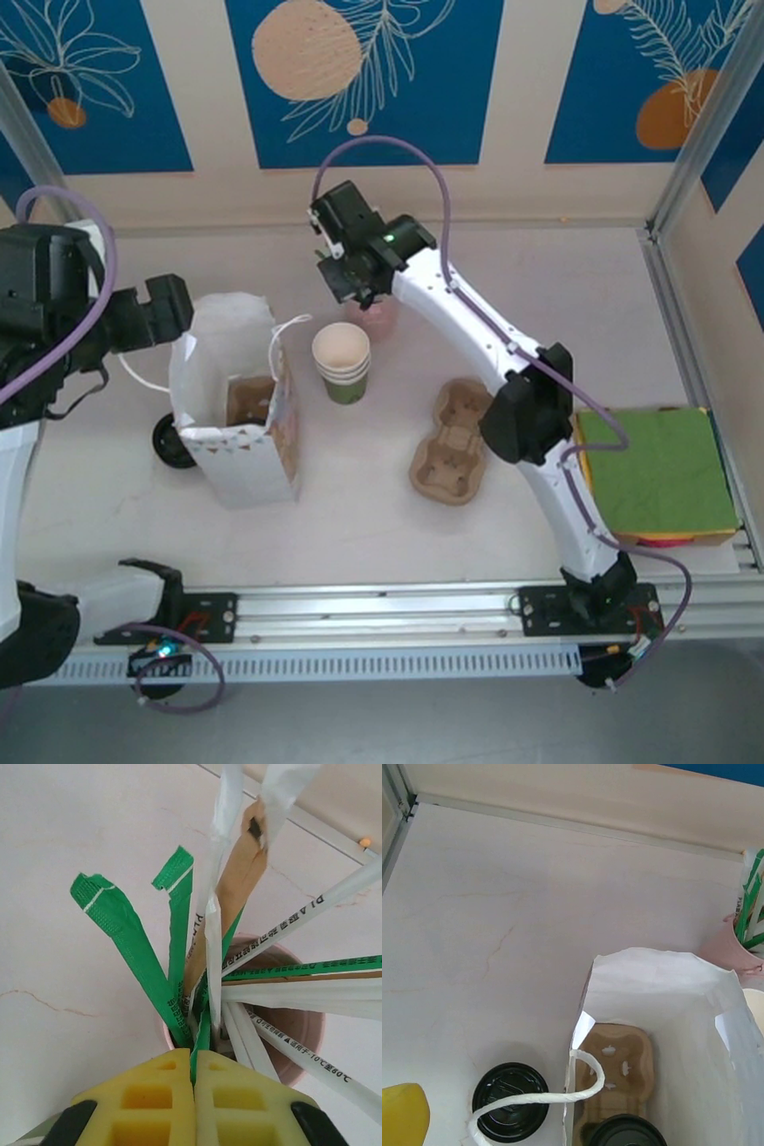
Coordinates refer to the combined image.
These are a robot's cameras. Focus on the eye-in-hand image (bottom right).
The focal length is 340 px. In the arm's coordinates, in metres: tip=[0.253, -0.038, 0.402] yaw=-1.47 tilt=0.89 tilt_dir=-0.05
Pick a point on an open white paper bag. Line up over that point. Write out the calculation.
Open white paper bag: pixel (680, 991)
Spot straight below the gripper: (546, 1121)
Error right in the image ≈ 0.105 m
Error up in the image ≈ 0.104 m
Image right, in the arm's axes = (cos(yaw), sin(yaw)) = (cos(-1.47), sin(-1.47)) = (0.101, -0.995)
Image up, in the arm's axes = (-sin(yaw), cos(yaw)) = (0.995, 0.101)
Move = error right × image right + error up × image up = 0.105 × (0.101, -0.995) + 0.104 × (0.995, 0.101) = (0.114, -0.094) m
New position = tip + move = (0.253, -0.038) + (0.114, -0.094) = (0.367, -0.132) m
Length of the move = √(0.114² + (-0.094)²) = 0.148 m
Already lined up (within 0.02 m)? 0.148 ≥ 0.02, so no
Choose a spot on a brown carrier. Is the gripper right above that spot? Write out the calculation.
Brown carrier: pixel (615, 1055)
Spot straight below the gripper: (546, 1121)
Error right in the image ≈ 0.092 m
Error up in the image ≈ 0.086 m
Image right, in the arm's axes = (cos(yaw), sin(yaw)) = (cos(-1.47), sin(-1.47)) = (0.101, -0.995)
Image up, in the arm's axes = (-sin(yaw), cos(yaw)) = (0.995, 0.101)
Move = error right × image right + error up × image up = 0.092 × (0.101, -0.995) + 0.086 × (0.995, 0.101) = (0.095, -0.083) m
New position = tip + move = (0.253, -0.038) + (0.095, -0.083) = (0.348, -0.121) m
Length of the move = √(0.095² + (-0.083)²) = 0.126 m
Lined up (within 0.02 m)? 0.126 ≥ 0.02, so no
